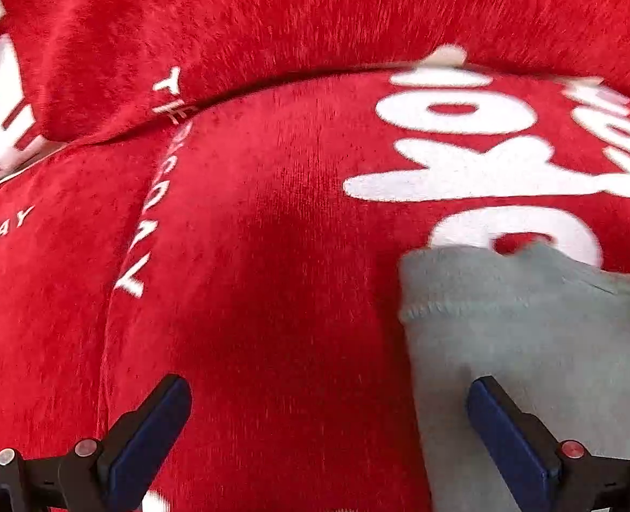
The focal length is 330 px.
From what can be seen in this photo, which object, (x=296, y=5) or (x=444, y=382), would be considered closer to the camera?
(x=444, y=382)

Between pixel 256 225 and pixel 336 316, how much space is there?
0.08 m

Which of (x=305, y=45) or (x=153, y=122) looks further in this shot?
(x=153, y=122)

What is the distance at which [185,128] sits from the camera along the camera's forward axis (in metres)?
0.30

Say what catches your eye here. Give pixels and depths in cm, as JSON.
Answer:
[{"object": "plush red blanket", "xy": [271, 248], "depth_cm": 19.7}]

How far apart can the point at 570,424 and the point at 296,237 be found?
173 millimetres

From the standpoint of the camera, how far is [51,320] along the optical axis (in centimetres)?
21.2

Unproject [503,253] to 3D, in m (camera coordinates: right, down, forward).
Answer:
(0.105, -0.003, 0.166)

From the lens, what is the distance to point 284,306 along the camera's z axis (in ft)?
0.58

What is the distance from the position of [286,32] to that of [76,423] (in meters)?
0.34

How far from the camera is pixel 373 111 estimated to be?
249mm

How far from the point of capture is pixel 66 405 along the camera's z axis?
0.18m

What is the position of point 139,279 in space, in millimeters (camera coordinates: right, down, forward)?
(-126, 15, 215)

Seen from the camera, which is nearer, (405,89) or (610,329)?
(610,329)

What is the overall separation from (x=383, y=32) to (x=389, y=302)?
221 mm

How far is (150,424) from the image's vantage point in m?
0.08

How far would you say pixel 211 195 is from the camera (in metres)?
0.23

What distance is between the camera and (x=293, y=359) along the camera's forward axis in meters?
0.16
